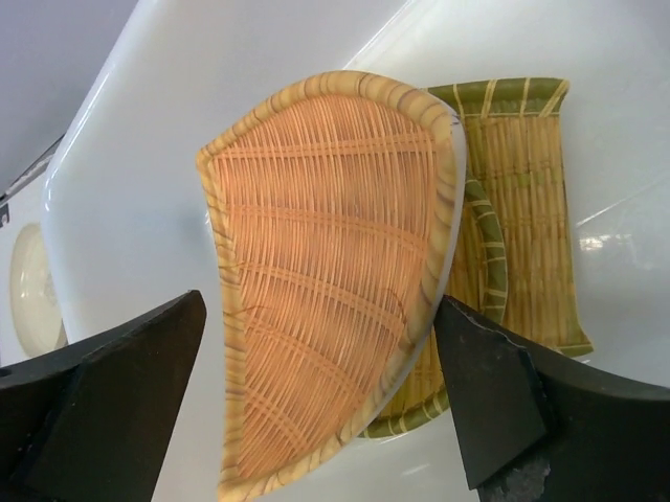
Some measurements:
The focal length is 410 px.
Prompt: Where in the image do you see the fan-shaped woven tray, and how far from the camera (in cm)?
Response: (335,261), 21.6 centimeters

